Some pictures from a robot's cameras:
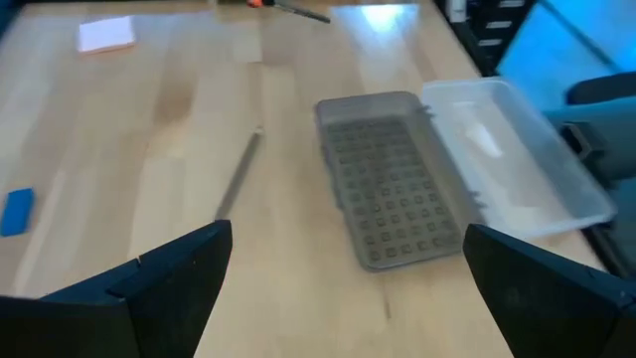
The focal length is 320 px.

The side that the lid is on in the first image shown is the right.
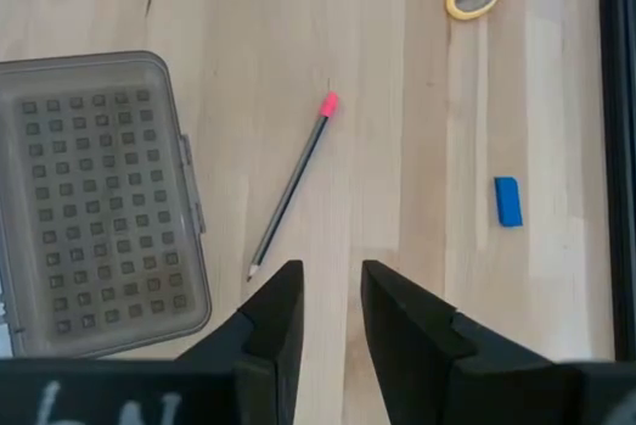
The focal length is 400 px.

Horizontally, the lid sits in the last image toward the left.
